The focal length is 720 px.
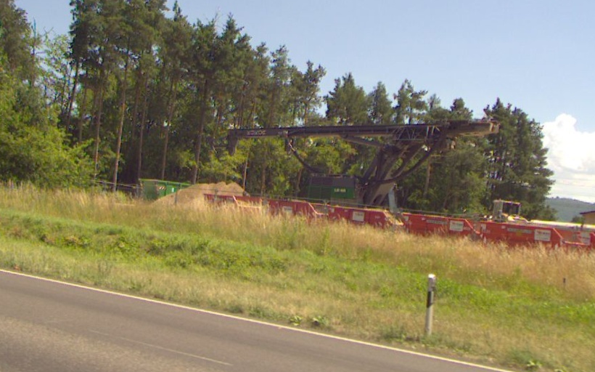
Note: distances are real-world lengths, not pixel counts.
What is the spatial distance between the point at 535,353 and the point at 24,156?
33.1 metres

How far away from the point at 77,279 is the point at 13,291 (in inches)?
108

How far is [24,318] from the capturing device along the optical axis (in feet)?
28.6

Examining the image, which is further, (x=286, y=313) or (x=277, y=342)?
(x=286, y=313)

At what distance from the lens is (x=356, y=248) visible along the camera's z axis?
71.1ft

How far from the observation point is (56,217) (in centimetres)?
2639

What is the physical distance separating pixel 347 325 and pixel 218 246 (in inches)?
363

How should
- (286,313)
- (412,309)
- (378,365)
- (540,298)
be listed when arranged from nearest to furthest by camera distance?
(378,365) < (286,313) < (412,309) < (540,298)

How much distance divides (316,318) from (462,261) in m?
9.71

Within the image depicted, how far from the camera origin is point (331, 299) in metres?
15.8

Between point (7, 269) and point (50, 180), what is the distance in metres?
27.0

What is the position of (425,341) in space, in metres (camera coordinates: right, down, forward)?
(1.97, 2.33, 11.18)

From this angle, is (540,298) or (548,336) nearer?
(548,336)

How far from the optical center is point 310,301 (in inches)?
595

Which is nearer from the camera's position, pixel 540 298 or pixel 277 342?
pixel 277 342

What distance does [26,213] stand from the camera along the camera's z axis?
27.5 meters

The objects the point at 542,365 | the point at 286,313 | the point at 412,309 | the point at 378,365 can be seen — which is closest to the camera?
the point at 378,365

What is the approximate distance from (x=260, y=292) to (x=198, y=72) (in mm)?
53413

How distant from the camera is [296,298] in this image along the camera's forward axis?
49.6 ft

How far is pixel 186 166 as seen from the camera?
72581 millimetres

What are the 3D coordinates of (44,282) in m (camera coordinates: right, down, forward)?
(-4.75, 1.75, 13.03)

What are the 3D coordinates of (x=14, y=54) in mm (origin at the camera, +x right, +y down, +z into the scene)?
(-20488, -9067, 50740)

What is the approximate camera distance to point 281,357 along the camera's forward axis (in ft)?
28.0
